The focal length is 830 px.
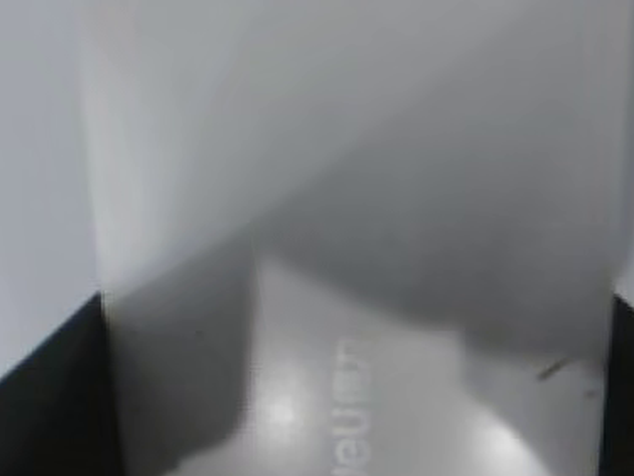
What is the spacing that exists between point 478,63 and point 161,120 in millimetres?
37

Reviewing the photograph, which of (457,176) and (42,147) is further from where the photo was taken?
(42,147)

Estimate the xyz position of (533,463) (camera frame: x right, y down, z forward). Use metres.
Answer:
(0.027, 0.028, 0.106)

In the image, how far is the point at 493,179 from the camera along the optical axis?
0.308 ft

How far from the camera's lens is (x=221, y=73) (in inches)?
3.64

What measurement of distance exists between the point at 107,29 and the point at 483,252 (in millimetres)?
50

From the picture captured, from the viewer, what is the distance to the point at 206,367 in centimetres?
10.4

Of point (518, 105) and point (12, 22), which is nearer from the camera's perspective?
point (518, 105)

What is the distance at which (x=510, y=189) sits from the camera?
0.310 ft

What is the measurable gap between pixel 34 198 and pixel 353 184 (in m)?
0.134

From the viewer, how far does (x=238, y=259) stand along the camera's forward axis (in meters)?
0.099

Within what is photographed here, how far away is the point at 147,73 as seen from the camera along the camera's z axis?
93mm

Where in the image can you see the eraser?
[359, 130]

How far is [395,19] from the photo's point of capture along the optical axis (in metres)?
0.089

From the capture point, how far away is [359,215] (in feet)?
0.315

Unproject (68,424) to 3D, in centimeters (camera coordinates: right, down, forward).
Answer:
(-2.6, 1.9, 9.1)
